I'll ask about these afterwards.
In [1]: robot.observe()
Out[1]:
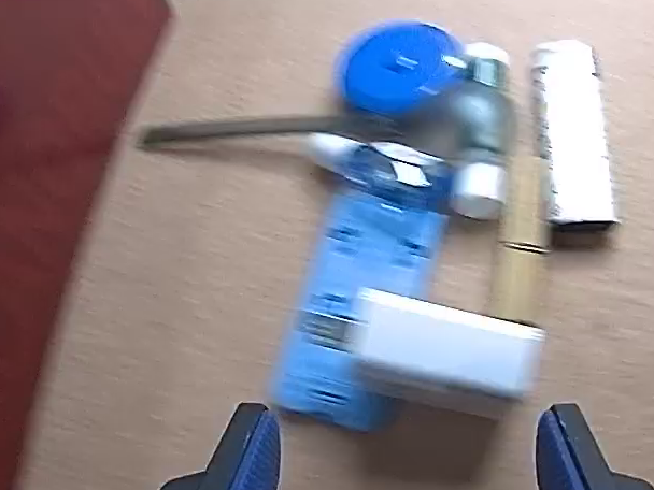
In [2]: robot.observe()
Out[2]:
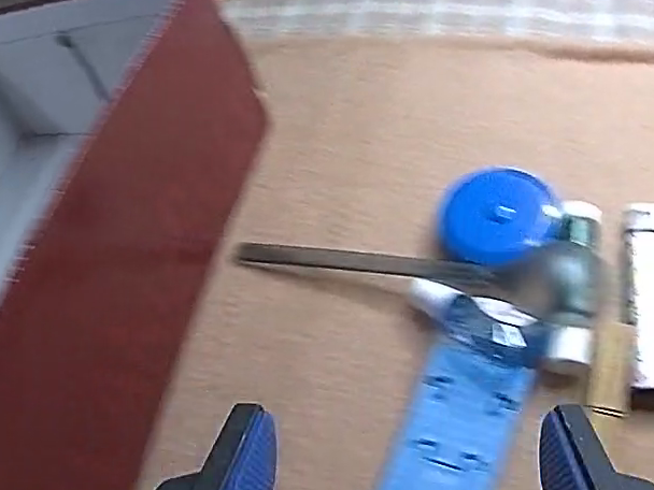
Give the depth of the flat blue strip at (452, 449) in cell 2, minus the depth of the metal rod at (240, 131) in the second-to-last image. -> -3.5 centimetres
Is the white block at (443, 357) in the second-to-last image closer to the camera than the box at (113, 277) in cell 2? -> yep
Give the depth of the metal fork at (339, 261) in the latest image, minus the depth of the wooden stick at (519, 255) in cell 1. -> 7.2 centimetres
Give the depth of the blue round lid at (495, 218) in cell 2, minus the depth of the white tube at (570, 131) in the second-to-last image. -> 3.9 centimetres
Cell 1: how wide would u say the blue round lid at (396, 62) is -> 5.2 centimetres
